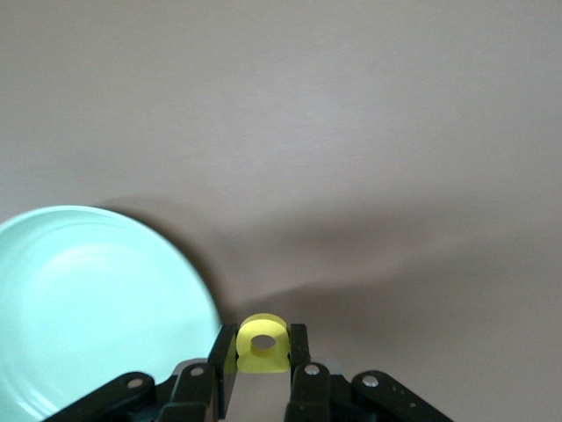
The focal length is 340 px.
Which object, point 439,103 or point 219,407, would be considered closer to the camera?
point 219,407

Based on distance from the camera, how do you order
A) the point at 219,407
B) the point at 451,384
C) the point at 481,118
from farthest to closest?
1. the point at 451,384
2. the point at 481,118
3. the point at 219,407

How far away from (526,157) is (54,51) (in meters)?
0.332

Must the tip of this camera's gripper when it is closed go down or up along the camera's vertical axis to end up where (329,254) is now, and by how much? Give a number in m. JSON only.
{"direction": "up", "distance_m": 0.035}

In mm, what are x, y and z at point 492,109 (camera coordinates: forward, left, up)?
(220, -136, 69)

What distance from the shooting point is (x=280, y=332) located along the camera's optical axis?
0.149 meters

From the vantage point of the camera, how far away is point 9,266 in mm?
245

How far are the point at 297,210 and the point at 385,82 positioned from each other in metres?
0.103

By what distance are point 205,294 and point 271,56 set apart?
164 millimetres

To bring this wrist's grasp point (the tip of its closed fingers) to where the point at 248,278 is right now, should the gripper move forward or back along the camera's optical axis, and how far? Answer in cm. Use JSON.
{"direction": "forward", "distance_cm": 8.1}

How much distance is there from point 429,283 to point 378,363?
0.225 feet

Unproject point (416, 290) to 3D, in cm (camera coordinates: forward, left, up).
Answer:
(23.6, -9.3, -5.3)

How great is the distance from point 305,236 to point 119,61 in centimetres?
17.9

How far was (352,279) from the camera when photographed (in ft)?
0.785

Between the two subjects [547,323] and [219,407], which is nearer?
[219,407]

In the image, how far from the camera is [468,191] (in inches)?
8.92

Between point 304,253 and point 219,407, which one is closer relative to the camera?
point 219,407

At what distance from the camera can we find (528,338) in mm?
234

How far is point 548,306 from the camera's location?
23.0 centimetres

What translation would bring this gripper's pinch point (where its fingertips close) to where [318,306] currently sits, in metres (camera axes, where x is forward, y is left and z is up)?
(0.079, -0.035, -0.003)

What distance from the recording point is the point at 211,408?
0.337ft

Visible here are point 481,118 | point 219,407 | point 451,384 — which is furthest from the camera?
point 451,384

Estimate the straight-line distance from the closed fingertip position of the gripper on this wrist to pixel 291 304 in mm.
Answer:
82

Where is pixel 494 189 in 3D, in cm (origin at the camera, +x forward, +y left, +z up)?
(22.5, -14.1, 1.7)

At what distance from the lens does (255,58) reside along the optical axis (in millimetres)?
229

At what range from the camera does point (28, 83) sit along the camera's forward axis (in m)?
0.244

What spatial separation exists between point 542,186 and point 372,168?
11.1cm
